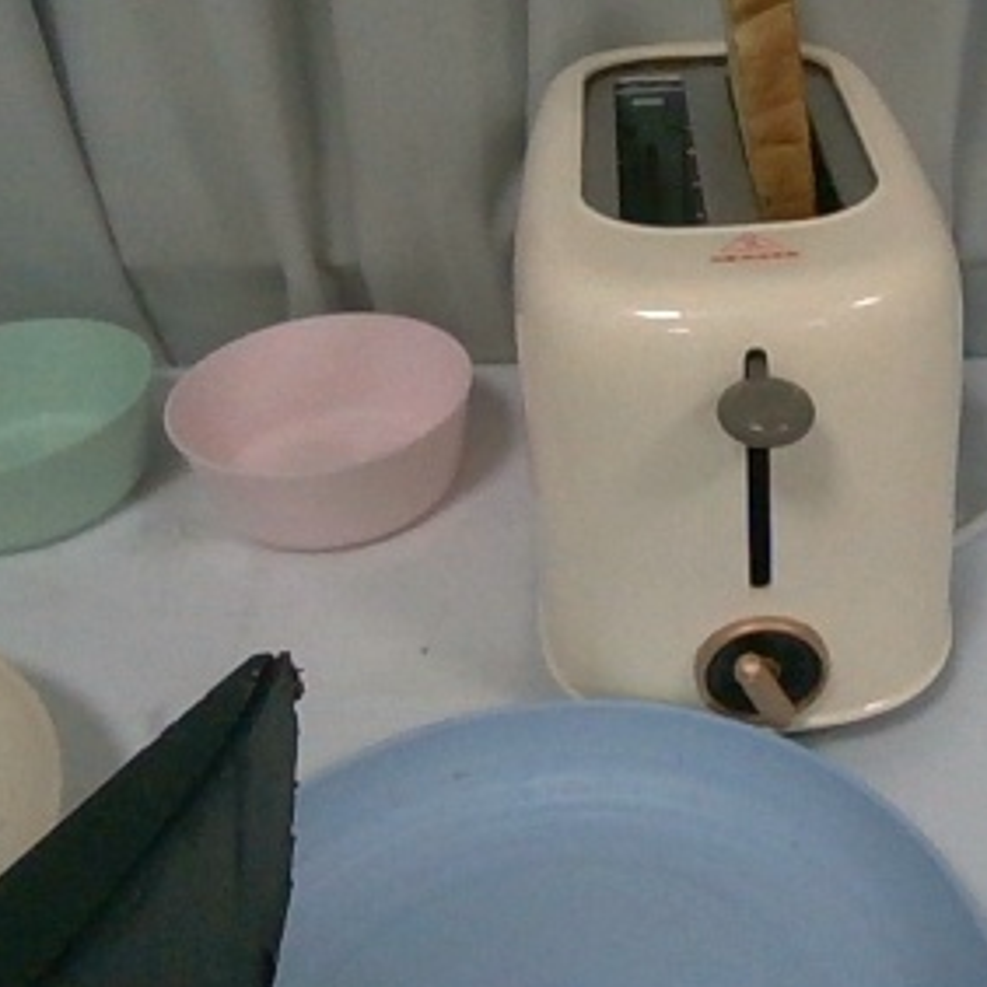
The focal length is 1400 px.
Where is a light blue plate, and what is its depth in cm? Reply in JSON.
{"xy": [600, 936], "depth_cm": 37.4}
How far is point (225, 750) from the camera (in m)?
0.089
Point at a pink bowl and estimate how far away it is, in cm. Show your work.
Position in the image: (320, 428)
Endpoints: (169, 430), (463, 430)
Size in the image = 463 − 169 = 294 px
Actual size ≈ 11.2 cm
Depth = focal length × actual size ÷ size in the image = 1400 × 11.2 ÷ 294 = 53.3 cm
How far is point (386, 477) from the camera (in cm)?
51.3
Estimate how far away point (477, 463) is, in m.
0.572
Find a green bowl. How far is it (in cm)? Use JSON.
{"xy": [1, 393], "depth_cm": 58.5}
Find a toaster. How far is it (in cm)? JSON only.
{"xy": [740, 383], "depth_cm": 36.1}
